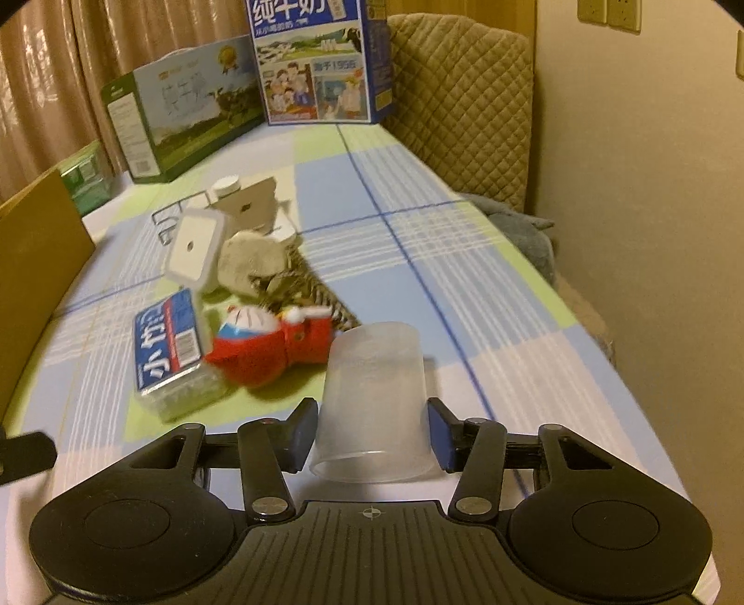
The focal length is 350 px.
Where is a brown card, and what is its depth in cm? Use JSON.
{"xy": [254, 205], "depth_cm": 30.4}
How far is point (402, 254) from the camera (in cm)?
27.3
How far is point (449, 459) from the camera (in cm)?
9.6
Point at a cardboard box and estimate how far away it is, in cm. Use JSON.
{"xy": [324, 53], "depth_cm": 43.5}
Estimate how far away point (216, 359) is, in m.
0.176
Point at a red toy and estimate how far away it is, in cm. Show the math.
Pixel: (256, 345)
Endpoints: (268, 383), (269, 312)
Size in pixels = sqrt((269 - 268)^2 + (383 - 312)^2) = 71 px
True size: about 3.9 cm
Depth = focal length * true size / size in pixels = 350 * 3.9 / 71 = 19.2 cm
